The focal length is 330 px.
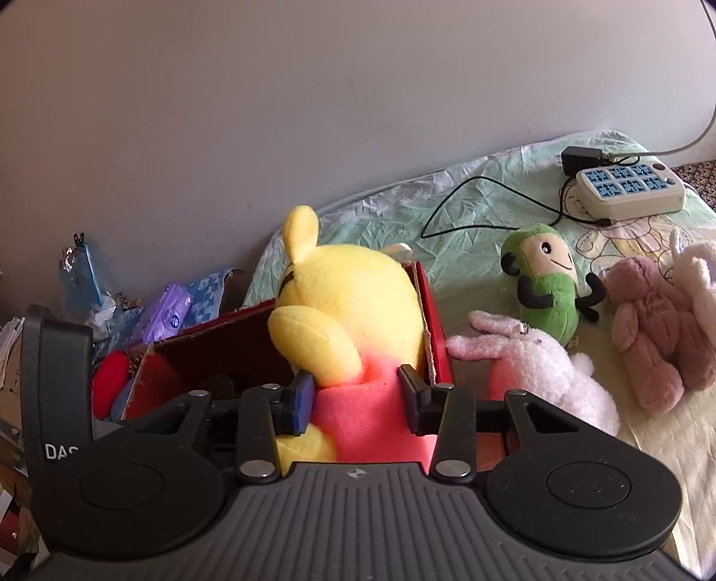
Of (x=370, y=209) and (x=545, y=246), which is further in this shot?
(x=370, y=209)

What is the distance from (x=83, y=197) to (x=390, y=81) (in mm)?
809

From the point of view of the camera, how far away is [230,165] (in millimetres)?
603

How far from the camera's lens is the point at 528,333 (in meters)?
0.226

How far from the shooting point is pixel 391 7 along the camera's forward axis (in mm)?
390

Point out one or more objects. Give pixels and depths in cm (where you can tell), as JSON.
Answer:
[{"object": "white-pink bunny", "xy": [537, 371], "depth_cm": 19.9}, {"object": "green plush", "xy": [543, 281], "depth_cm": 25.4}, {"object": "bed", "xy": [492, 218], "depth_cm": 43.7}, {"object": "power strip", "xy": [630, 187], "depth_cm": 31.4}, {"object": "pink teddy", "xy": [649, 330]}]

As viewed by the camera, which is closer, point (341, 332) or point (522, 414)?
point (522, 414)

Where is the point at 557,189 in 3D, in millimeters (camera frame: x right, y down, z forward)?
(302, -153, 425)

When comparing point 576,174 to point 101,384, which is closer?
point 576,174

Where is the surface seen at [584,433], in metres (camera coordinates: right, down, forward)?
(0.053, 0.033, 0.059)

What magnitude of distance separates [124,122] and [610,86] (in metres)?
0.995

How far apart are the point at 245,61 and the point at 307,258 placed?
1.739ft

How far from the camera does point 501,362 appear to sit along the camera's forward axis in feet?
0.711

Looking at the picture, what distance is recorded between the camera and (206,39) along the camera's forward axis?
1.384 ft

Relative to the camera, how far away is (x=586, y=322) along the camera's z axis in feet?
0.889

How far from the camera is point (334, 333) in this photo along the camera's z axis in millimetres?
121

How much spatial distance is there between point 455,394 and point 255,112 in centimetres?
60.4

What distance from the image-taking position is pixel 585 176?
1.200 ft
